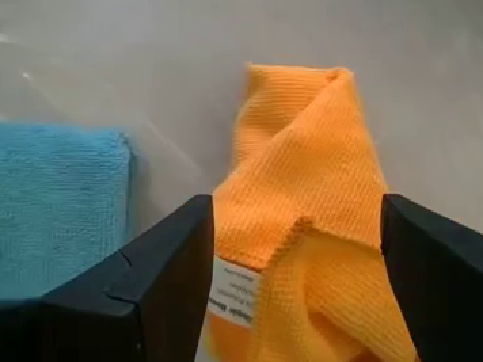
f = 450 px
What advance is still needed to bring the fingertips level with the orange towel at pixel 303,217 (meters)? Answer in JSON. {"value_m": 0.050}
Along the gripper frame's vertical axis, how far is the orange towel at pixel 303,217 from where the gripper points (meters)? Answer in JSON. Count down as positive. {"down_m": 0.030}
